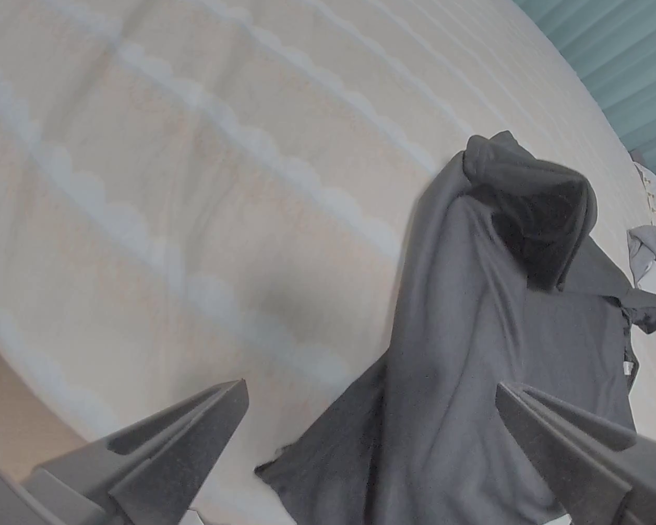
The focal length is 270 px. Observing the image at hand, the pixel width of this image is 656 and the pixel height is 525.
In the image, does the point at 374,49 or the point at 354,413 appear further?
the point at 374,49

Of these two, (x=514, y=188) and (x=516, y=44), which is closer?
(x=514, y=188)

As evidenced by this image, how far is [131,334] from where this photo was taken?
0.10 m

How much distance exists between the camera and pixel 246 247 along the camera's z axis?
124 mm

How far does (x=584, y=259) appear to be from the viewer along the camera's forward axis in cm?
23.6

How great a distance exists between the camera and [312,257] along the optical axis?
0.439 feet

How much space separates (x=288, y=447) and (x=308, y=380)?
0.03 meters

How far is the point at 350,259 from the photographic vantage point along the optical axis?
0.460 ft

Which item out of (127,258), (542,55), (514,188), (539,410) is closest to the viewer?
(539,410)

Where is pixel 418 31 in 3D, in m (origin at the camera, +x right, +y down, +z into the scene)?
(0.088, -0.250, 0.223)

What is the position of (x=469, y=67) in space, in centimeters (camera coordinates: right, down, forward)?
(15.7, -22.8, 24.2)

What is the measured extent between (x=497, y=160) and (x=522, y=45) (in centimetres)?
56.5

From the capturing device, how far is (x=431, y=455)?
0.404ft

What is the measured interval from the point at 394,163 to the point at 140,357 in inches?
6.78

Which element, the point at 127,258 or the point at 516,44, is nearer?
the point at 127,258

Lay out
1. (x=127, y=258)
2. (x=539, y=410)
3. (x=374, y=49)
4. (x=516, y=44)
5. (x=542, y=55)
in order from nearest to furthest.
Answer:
(x=539, y=410) < (x=127, y=258) < (x=374, y=49) < (x=516, y=44) < (x=542, y=55)

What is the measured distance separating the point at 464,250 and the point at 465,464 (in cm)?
13.8

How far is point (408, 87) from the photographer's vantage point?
0.625ft

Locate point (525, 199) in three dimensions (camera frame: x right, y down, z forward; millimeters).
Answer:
(126, -41, 143)

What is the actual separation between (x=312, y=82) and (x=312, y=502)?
237 mm

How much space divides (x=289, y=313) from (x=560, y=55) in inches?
51.10

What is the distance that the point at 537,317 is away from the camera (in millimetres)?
179

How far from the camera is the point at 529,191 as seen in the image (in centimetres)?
13.2
